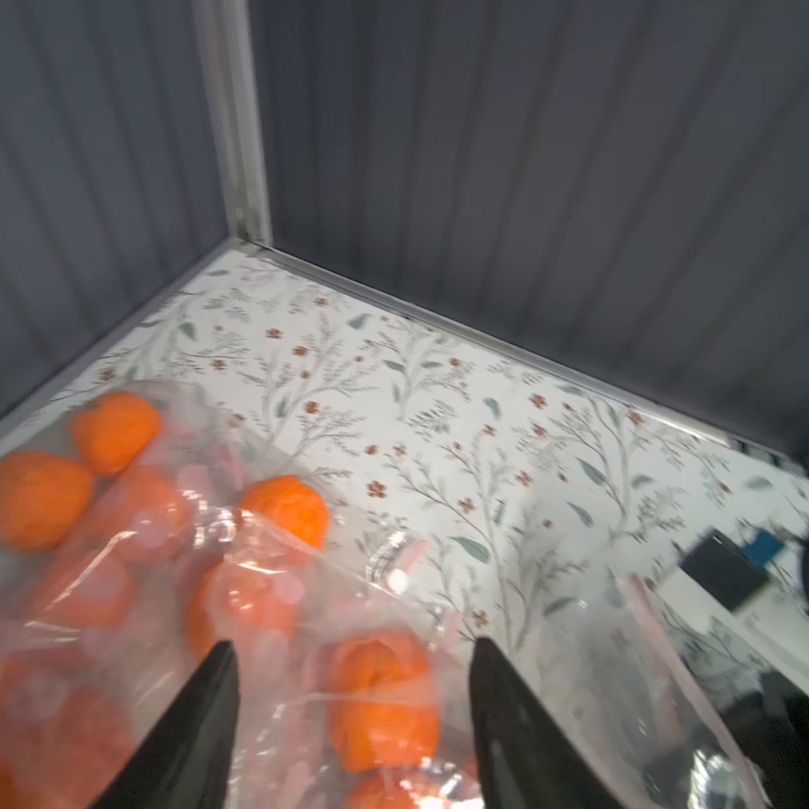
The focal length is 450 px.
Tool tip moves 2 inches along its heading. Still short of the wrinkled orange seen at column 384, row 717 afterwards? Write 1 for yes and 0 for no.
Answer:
1
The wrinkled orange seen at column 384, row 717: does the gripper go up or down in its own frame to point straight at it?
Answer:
down
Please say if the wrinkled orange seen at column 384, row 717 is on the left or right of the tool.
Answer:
right
